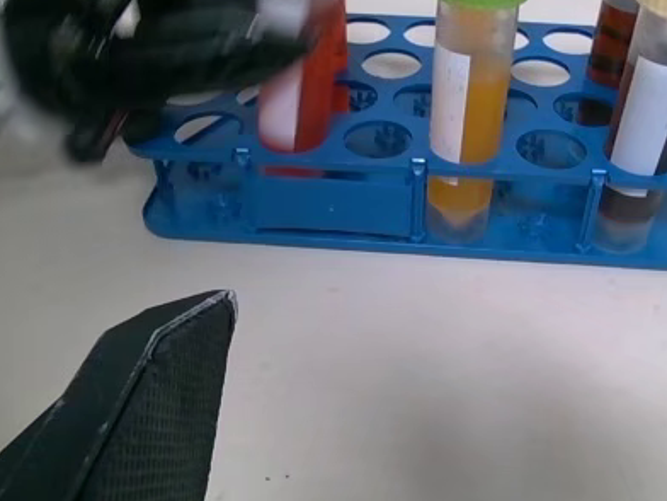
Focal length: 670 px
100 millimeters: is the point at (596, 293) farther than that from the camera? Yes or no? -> Yes.
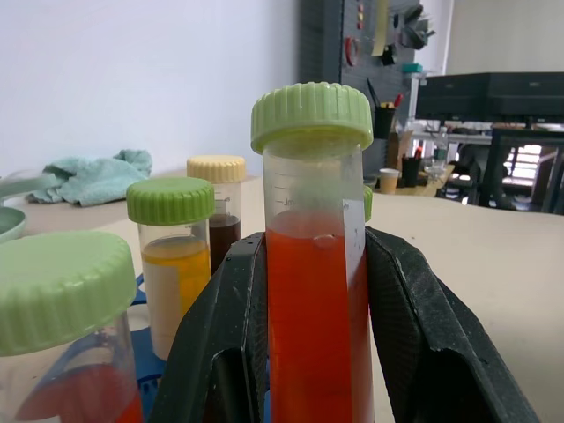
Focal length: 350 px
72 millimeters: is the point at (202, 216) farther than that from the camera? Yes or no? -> Yes.
